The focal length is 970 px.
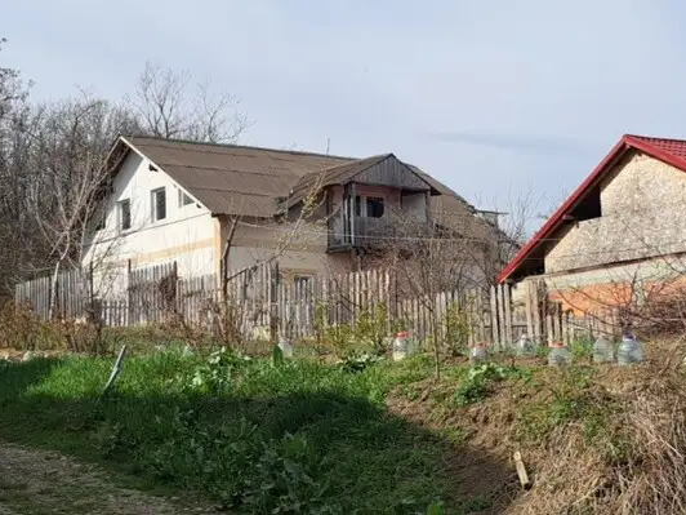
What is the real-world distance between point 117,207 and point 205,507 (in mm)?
29014

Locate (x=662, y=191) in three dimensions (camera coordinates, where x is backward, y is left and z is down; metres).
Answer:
(-21.00, -6.90, -1.42)

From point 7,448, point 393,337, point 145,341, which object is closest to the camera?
point 7,448

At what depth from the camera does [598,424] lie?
6594 millimetres

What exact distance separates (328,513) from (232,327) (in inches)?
250

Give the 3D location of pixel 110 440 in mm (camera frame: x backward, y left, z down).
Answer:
(-9953, 2404, 1891)

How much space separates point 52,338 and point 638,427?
1214cm

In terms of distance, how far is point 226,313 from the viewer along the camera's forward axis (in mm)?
13277

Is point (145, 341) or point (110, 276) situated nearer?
point (145, 341)

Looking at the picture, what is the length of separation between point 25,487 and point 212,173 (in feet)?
80.9

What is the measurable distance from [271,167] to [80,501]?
90.0ft

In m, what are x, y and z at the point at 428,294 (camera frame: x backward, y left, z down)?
(-12.66, -1.12, 0.49)

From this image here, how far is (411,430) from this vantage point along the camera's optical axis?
8.45 metres

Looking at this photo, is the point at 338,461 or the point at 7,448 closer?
the point at 338,461

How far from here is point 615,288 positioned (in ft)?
42.1

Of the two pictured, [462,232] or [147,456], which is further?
[462,232]

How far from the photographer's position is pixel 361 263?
31.5 m

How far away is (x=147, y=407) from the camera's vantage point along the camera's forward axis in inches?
414

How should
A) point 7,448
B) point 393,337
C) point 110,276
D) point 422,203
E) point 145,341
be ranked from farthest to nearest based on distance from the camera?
point 422,203 > point 110,276 > point 145,341 > point 393,337 > point 7,448

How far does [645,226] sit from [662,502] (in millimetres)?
15908

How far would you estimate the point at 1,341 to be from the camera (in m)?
17.7

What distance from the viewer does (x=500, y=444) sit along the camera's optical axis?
7611mm

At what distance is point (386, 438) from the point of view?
333 inches
